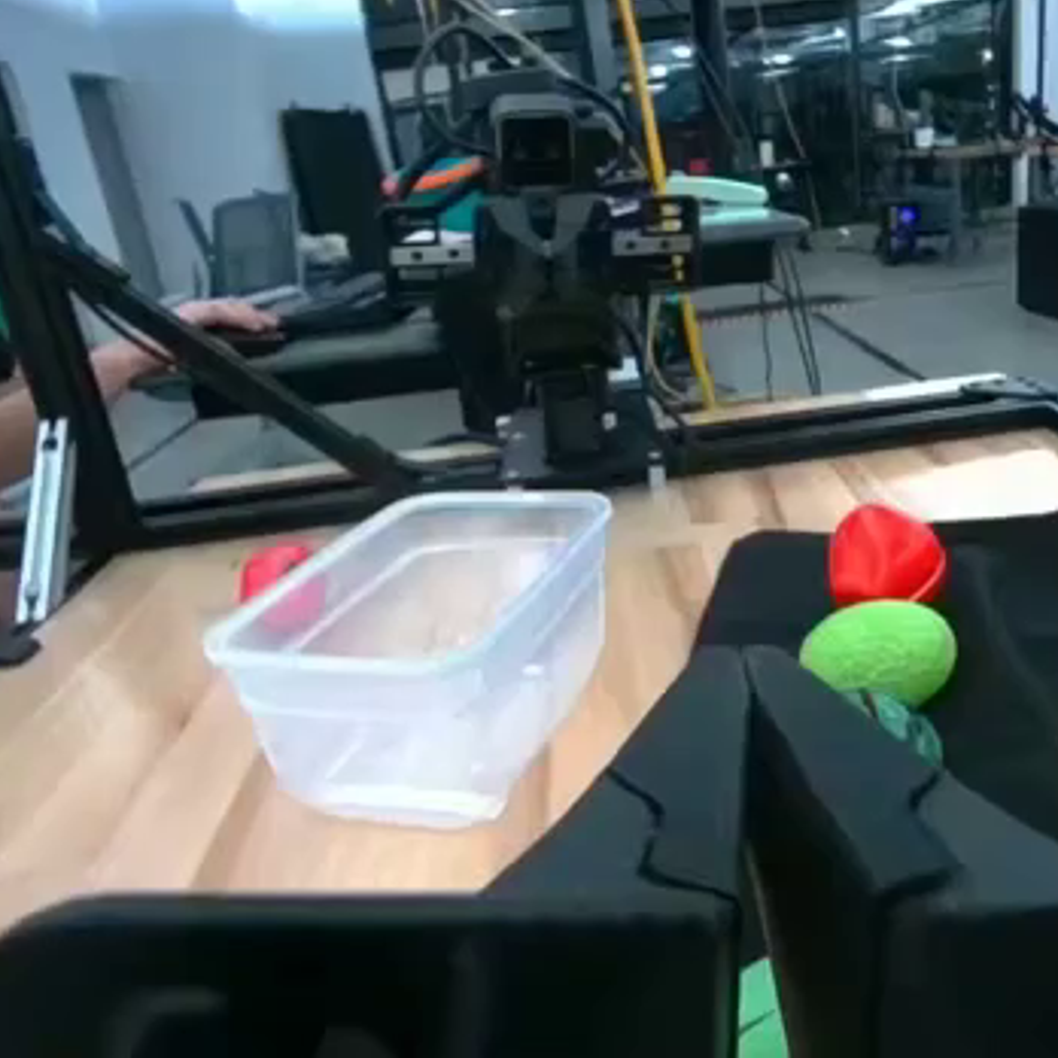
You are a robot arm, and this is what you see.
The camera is 24.7 cm above the table.
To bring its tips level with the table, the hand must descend 18.9 cm.
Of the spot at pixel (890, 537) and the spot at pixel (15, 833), the spot at pixel (15, 833) is lower.
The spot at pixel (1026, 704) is 1.9 cm above the table.
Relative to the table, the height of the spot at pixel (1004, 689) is 1.9 cm.
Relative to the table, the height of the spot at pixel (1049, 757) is 1.7 cm.
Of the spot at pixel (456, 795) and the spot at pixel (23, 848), the spot at pixel (456, 795) is higher.
